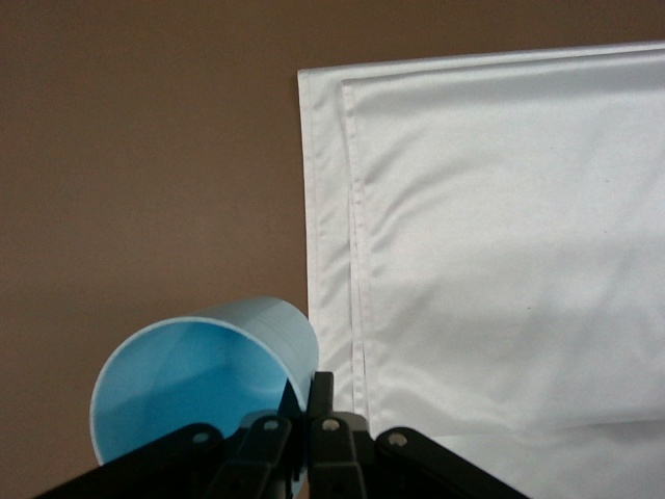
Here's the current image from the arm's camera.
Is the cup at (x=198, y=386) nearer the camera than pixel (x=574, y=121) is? yes
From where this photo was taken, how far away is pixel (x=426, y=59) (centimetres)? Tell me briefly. From the viewpoint of this photo, pixel (x=426, y=59) is 38.7 cm away.
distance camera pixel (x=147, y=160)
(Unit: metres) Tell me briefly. From where the picture was taken, pixel (x=147, y=160) is about 0.411 m away.
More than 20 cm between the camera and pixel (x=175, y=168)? yes
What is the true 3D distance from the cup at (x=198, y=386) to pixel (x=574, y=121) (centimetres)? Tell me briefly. The distance of the cup at (x=198, y=386) from pixel (x=574, y=121) is about 39.6 cm.
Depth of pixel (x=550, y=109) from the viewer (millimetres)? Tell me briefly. The range from the camera to pixel (x=550, y=109) is 381 mm.
